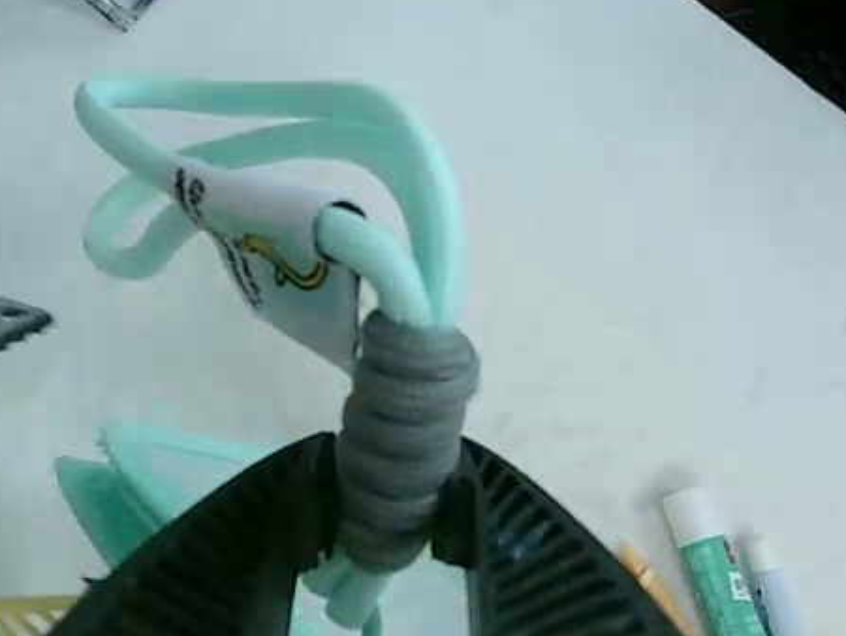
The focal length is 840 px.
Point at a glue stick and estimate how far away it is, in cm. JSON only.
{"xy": [713, 565], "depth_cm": 35.2}
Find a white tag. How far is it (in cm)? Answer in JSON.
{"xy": [256, 219], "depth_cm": 12.1}
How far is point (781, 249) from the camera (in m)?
0.434
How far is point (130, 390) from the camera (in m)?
0.368
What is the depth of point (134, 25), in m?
0.451
